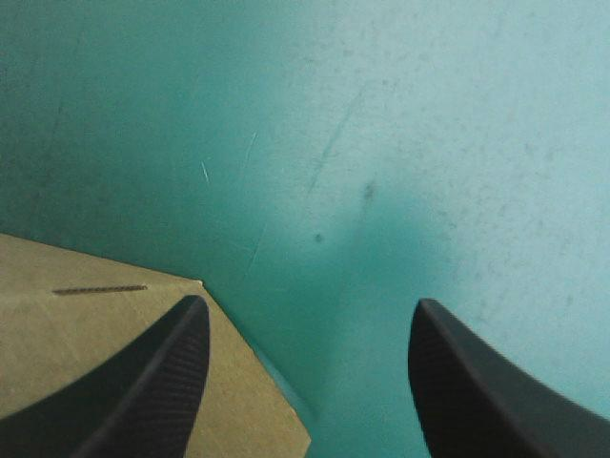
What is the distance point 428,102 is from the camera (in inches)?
9.84

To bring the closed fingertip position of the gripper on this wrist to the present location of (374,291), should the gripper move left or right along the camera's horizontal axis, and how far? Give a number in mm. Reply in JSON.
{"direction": "right", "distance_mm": 37}

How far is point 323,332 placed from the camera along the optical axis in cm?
26.1

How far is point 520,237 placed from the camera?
0.793 feet

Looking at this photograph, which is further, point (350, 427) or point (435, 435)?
point (350, 427)

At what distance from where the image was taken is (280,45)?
26.5 cm

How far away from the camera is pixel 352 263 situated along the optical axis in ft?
0.85

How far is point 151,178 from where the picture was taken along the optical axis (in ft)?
0.92

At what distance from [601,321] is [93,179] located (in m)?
0.29

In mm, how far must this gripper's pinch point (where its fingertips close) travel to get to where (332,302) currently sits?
140

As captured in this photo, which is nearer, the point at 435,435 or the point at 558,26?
the point at 435,435

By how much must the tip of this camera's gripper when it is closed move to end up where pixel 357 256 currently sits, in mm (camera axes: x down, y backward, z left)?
(-5, -135, -28)

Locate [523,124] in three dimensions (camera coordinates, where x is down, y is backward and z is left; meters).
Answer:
(-0.042, -0.241, -0.112)

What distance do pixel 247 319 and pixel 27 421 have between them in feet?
0.67

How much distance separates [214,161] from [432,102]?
125 millimetres

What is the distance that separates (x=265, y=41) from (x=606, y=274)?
0.21 metres

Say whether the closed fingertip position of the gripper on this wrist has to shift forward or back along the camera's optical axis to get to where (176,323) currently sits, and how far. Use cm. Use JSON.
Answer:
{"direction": "back", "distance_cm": 2.2}

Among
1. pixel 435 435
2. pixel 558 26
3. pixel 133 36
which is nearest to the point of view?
pixel 435 435

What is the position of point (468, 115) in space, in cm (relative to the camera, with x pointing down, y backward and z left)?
(-4.7, -24.6, -8.6)

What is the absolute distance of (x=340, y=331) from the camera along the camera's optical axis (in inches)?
10.20

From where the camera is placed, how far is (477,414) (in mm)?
80

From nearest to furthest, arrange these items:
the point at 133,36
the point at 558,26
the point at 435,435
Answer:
the point at 435,435, the point at 558,26, the point at 133,36

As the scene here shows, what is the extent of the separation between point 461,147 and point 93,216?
0.22 metres

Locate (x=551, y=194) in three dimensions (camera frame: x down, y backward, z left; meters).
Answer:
(-0.006, -0.239, -0.124)

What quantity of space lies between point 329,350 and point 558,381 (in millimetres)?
116

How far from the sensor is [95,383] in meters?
0.08
